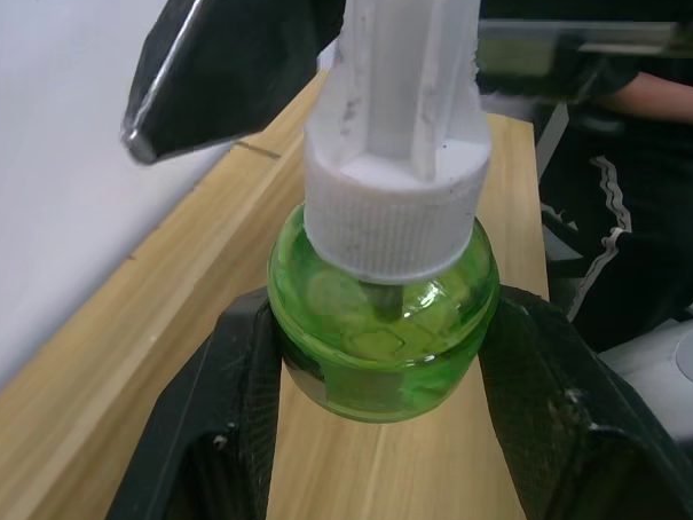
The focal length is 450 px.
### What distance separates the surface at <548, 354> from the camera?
2.6 inches.

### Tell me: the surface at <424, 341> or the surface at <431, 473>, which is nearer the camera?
The surface at <424, 341>.

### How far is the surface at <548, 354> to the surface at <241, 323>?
1.9 inches.

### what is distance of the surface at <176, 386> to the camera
2.5 inches.

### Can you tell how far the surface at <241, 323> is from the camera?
2.9 inches.

